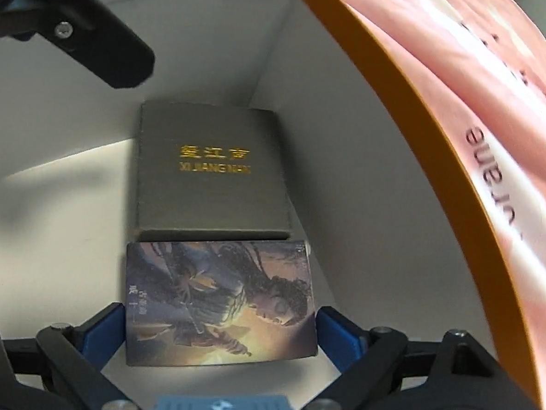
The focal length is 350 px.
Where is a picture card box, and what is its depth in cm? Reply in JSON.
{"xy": [201, 302], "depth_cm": 13.1}
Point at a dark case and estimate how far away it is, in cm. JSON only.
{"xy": [209, 170], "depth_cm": 16.4}
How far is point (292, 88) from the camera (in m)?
0.163
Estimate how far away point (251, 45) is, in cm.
15.9
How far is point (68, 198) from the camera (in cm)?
17.8
